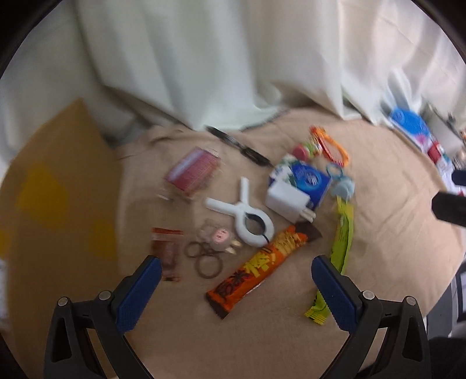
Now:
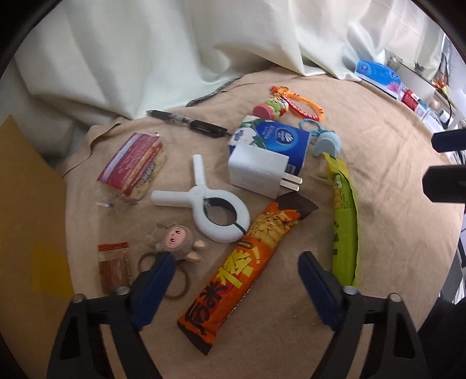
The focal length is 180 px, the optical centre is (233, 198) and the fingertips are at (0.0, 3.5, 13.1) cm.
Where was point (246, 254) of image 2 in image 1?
[266, 256]
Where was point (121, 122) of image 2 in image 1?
[183, 130]
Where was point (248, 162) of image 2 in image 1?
[282, 195]
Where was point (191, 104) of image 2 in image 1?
[244, 129]
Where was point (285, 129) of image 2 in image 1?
[313, 173]
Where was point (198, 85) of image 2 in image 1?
[251, 110]
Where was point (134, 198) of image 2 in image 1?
[190, 199]
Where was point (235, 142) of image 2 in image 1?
[275, 176]
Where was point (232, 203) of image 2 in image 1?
[264, 220]
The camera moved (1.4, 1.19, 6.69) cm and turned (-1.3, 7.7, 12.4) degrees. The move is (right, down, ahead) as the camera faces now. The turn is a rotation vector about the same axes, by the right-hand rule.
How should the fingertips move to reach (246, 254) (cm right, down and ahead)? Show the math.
Same point in image 1: (266, 256)
Lens distortion: small
With the camera's turn undone = (266, 256) rotated by (1.3, -7.7, -12.4) degrees = (252, 245)
Disparity in y = 245 - 254 = -9 px, too small to triangulate
Depth ≈ 12.6 cm
Right of the camera = (x - centre x) × depth / focal length = (246 - 233) × 12.6 / 180 = 0.9 cm
Down from the camera = (y - centre y) × depth / focal length = (254 - 198) × 12.6 / 180 = 3.9 cm
Offset = (right, down, depth) - fingertips = (0.9, 3.9, 12.6) - (0.0, 3.5, 13.1) = (0.9, 0.4, -0.5) cm
Between the fingers? yes
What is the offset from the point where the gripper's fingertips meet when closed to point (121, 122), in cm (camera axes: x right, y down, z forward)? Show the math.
Same point in image 1: (183, 130)
Lens distortion: too large to triangulate
Depth ≈ 22.2 cm
Right of the camera ≈ -17.3 cm
Down from the camera ≈ -11.8 cm
Offset = (right, down, depth) - fingertips = (-17.3, -11.8, 22.2) - (0.0, 3.5, 13.1) = (-17.3, -15.3, 9.1) cm
Between the fingers? no
